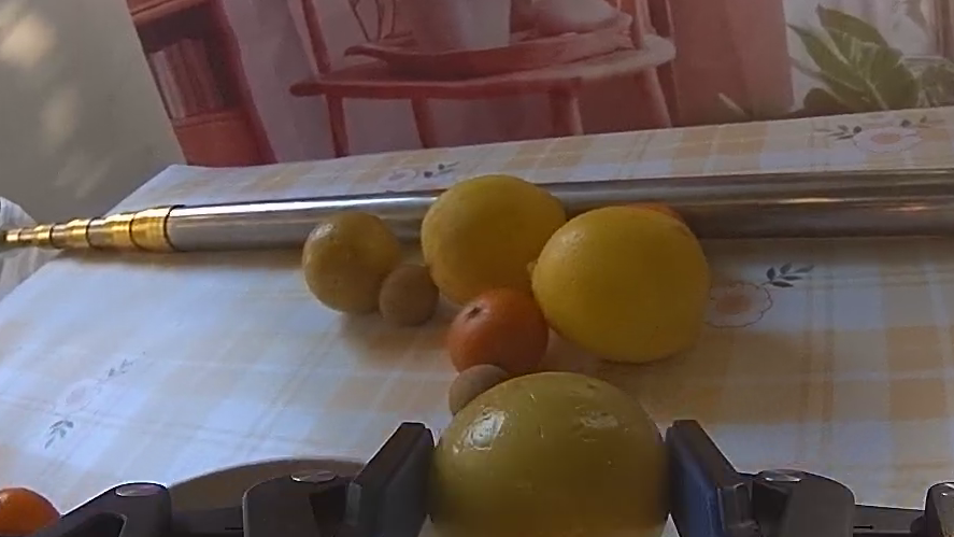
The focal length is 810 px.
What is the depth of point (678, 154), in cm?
44.8
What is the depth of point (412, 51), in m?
0.85
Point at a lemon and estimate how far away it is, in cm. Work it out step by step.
Location: (625, 278)
Edges: (532, 276), (708, 291)
Size in the image = sqrt((708 - 532)**2 + (291 - 276)**2) = 177 px
Physical size ~ 6.2 cm
Depth = focal length * physical size / size in the image = 810 * 6.2 / 177 = 28.4 cm
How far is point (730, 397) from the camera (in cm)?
26.6
